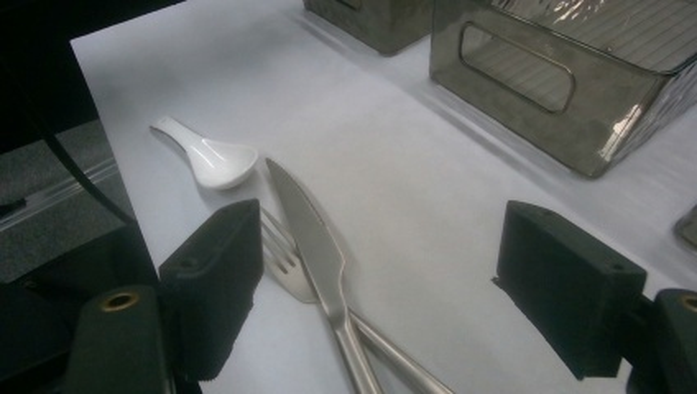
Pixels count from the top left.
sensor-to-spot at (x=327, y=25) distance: 36.7cm
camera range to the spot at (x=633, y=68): 16.3cm
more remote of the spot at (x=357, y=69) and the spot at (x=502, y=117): the spot at (x=357, y=69)
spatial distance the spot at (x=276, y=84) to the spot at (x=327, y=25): 10.2cm
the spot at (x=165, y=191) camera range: 25.3cm
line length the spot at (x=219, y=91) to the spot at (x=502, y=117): 23.7cm
